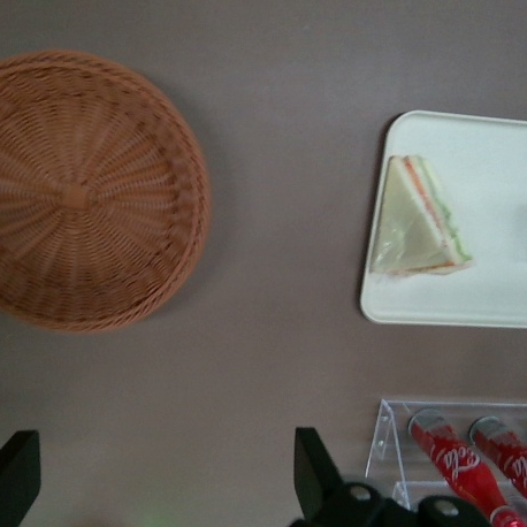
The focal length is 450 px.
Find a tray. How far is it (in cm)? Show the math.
Position in the image: (504, 287)
Opposite edges: (477, 325), (484, 117)
Size in pixels = sqrt((484 - 477)**2 + (325 - 117)**2) = 208 px
Real size ~ 27.3 cm
Depth = focal length * real size / size in pixels = 450 * 27.3 / 208 = 59.1 cm
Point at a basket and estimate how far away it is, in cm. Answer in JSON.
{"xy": [63, 191], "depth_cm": 49.8}
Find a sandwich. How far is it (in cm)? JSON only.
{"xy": [418, 216], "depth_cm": 49.1}
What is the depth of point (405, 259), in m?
0.514
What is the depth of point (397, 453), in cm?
65.2
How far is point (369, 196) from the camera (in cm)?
54.7
